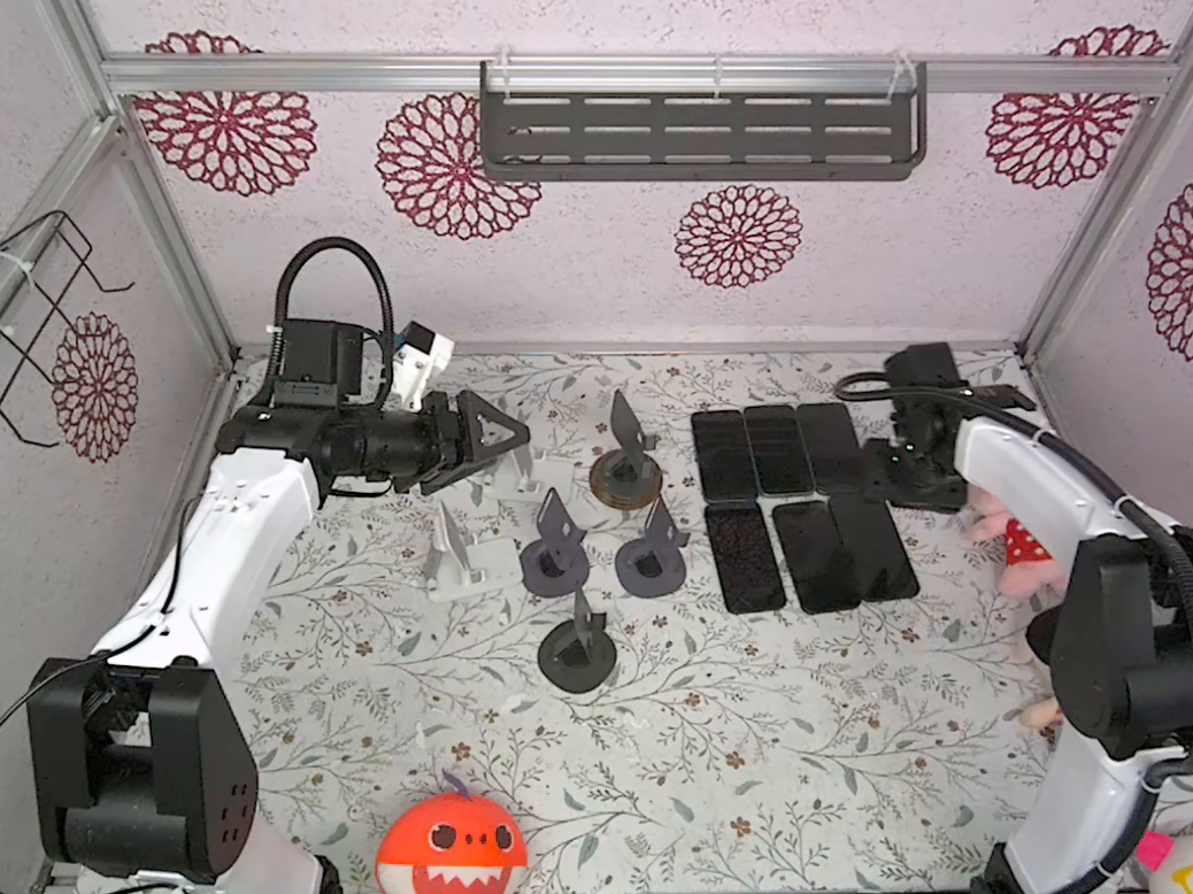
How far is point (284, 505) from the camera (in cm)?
56.6
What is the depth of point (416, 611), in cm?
97.5
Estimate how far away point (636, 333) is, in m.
1.270
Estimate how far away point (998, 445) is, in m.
0.650
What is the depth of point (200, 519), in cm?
53.6
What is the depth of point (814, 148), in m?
0.949
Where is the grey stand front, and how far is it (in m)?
(566, 660), 0.923 m
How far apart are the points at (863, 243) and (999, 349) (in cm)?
28.3
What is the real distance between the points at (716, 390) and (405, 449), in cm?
58.2
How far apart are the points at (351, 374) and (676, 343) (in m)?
0.672
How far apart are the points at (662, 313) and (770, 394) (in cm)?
19.8
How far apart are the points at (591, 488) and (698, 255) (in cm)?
36.0
